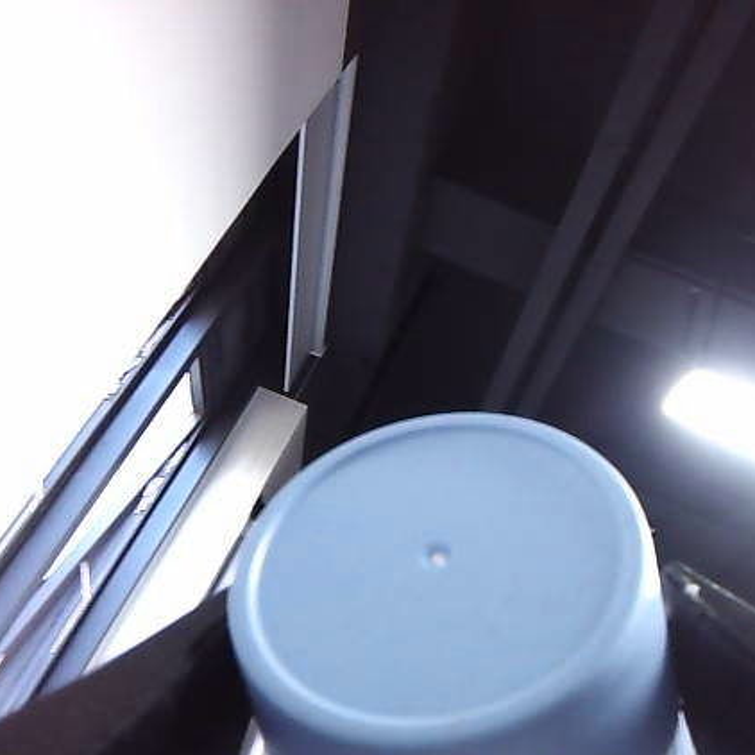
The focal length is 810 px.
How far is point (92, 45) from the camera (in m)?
1.106
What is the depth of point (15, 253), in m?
1.143
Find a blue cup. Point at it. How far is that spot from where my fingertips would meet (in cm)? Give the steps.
Where the fingertips would meet: pixel (463, 594), depth ≈ 13.3 cm
Blue cup: pixel (451, 610), depth ≈ 9.8 cm
Forward = object depth - fingertip depth = 9.8 - 13.3 = -3.5 cm
Right of the fingertips ≈ -0.1 cm
Down from the fingertips ≈ -0.5 cm
Distance = √(forward² + right² + down²) = √((-3.5)² + (-0.1)² + (-0.5)²) = 3.5 cm
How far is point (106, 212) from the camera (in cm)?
132.1
